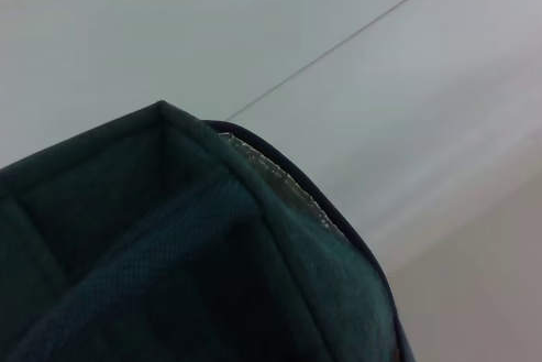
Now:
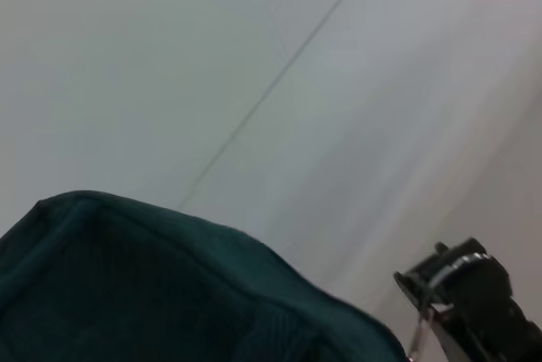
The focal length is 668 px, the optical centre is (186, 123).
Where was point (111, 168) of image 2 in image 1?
[152, 73]
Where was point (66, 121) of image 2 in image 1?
[126, 3]
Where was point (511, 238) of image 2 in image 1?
[500, 283]
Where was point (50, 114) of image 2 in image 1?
out of view
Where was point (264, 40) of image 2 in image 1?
out of view
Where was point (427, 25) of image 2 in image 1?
[514, 40]
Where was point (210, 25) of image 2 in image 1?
out of view
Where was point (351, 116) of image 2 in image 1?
[403, 107]
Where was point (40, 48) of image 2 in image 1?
out of view
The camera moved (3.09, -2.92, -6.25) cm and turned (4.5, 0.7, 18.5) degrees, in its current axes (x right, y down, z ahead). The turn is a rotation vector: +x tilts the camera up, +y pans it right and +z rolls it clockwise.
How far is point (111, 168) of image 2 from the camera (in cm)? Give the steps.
In image 1: (152, 73)
Lens distortion: small
With the camera's turn undone = (152, 73) rotated by (-4.5, -0.7, -18.5) degrees = (138, 139)
Disparity in y = 139 - 168 = -29 px
Pixels from centre = 139 - 123 = 16 px
Depth = (focal length · move down - pixels from centre · move ahead) / disparity = (668 · (-2.92) - 16 · (-6.25)) / (-29) = (-1950.56 - (-100)) / (-29) = -1850.56 / (-29) = 63.8 cm
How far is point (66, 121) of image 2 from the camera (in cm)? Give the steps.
In image 1: (126, 3)
Lens distortion: small
With the camera's turn undone = (126, 3) rotated by (-4.5, -0.7, -18.5) degrees = (92, 82)
Disparity in y = 82 - 121 = -39 px
Pixels from centre = 82 - 123 = -41 px
Depth = (focal length · move down - pixels from centre · move ahead) / disparity = (668 · (-2.92) - (-41) · (-6.25)) / (-39) = (-1950.56 - 256.25) / (-39) = -2206.81 / (-39) = 56.6 cm
